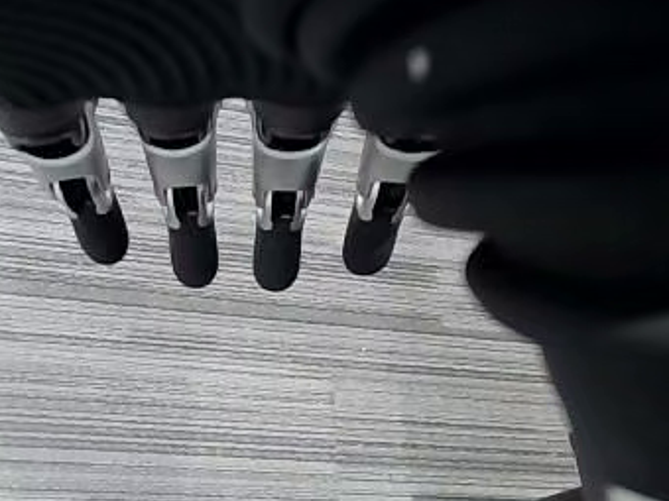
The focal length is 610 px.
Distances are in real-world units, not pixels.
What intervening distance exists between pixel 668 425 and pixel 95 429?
1.855 feet

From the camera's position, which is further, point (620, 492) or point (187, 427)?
point (187, 427)

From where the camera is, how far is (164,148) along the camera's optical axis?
154mm

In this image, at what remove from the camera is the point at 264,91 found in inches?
3.28

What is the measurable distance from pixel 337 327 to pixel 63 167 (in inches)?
22.36

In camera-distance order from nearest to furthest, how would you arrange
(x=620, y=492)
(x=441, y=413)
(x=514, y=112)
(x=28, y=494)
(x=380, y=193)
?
(x=514, y=112) → (x=620, y=492) → (x=380, y=193) → (x=28, y=494) → (x=441, y=413)

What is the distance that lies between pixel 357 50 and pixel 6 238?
63.5 centimetres

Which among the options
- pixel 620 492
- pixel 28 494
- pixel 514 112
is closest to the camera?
pixel 514 112

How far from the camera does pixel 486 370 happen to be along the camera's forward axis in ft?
2.421

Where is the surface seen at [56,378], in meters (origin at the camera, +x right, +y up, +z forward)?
(-0.270, -0.122, 0.555)

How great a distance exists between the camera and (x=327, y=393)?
2.127 ft

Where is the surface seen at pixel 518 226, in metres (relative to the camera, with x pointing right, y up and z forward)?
(0.019, 0.002, 0.069)

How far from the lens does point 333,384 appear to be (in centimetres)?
65.7

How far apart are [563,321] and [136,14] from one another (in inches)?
2.11

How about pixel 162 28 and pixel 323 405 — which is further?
pixel 323 405

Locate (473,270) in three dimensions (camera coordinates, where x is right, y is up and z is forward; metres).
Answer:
(0.017, -0.003, 0.081)

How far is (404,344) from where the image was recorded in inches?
27.96

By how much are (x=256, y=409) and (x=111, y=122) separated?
0.368 m

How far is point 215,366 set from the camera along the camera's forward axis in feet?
2.028

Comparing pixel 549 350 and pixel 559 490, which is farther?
pixel 559 490

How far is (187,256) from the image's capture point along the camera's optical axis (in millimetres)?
199

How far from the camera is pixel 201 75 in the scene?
2.98 inches
